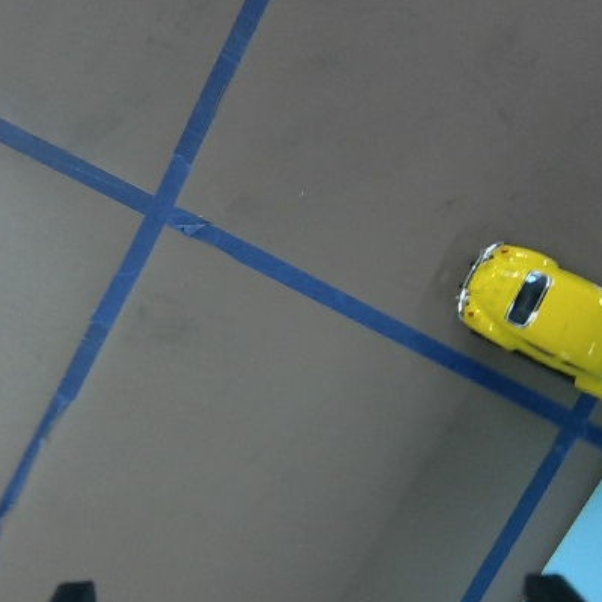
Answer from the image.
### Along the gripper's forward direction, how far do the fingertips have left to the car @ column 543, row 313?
roughly 0.168 m

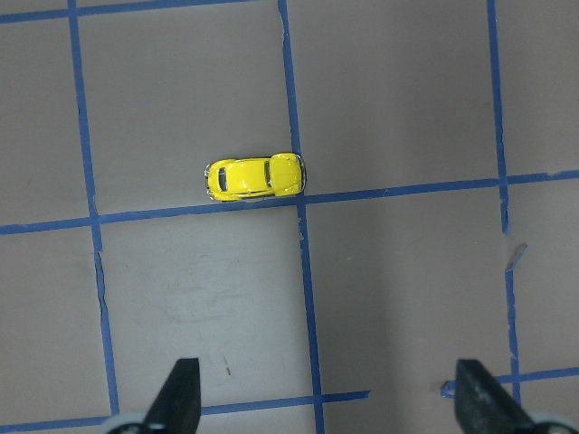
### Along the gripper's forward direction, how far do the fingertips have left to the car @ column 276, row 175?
roughly 0.310 m

